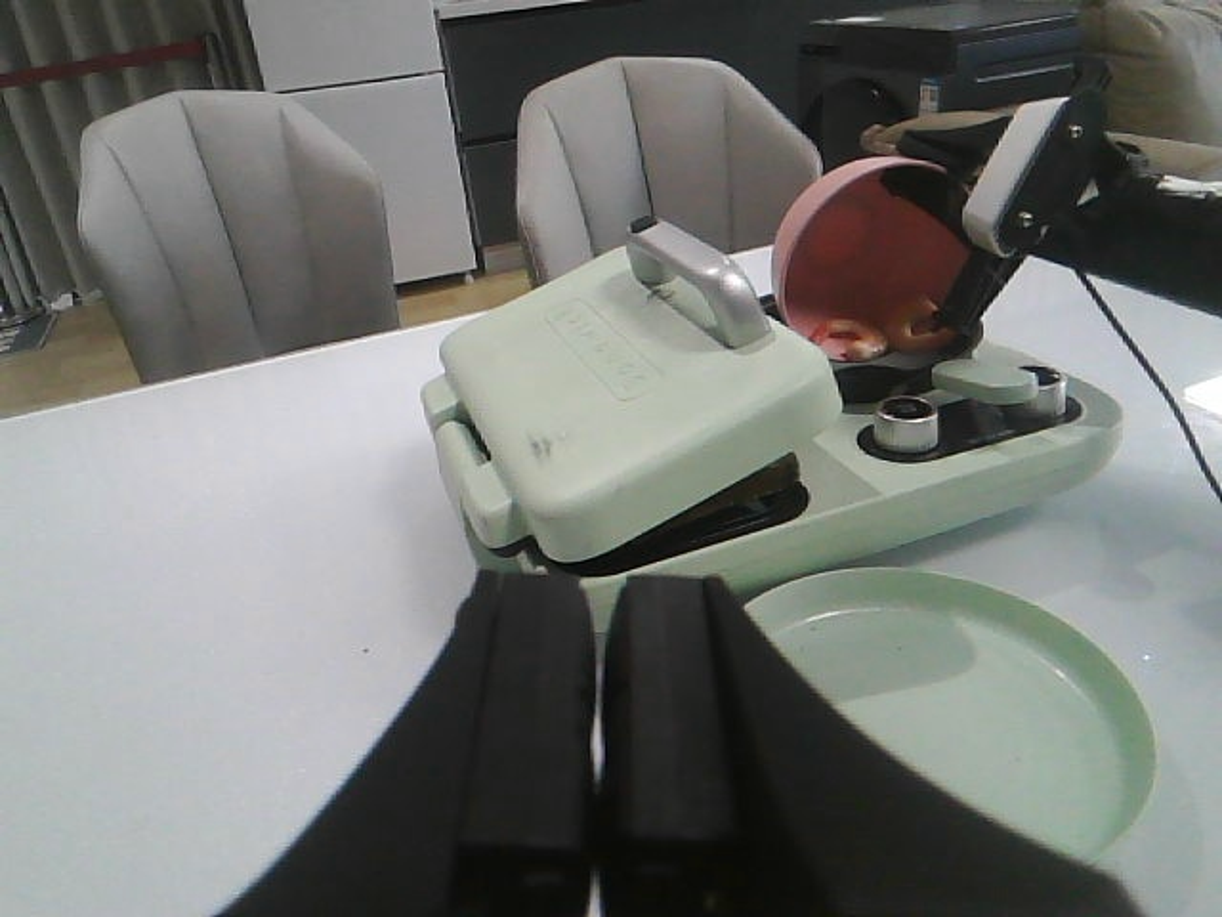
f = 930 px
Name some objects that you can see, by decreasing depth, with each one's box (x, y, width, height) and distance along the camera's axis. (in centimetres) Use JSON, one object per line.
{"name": "gray upholstered chair", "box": [78, 90, 321, 292], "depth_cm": 163.0}
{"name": "gray upholstered chair", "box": [517, 57, 304, 226], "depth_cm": 145.4}
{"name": "light green breakfast machine", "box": [422, 224, 699, 405], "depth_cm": 45.6}
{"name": "light green plate", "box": [747, 569, 408, 291], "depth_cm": 42.2}

